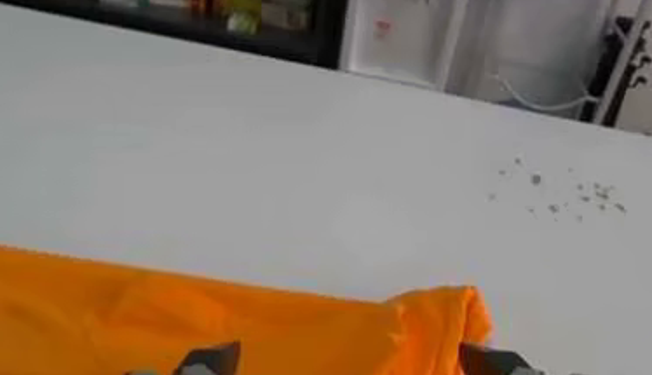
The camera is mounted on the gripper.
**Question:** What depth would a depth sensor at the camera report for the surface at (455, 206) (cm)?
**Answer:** about 43.6 cm

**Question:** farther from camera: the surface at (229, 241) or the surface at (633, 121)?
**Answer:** the surface at (633, 121)

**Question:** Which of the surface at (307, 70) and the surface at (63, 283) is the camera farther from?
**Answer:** the surface at (307, 70)

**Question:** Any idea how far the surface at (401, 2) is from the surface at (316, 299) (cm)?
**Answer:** about 130.5 cm

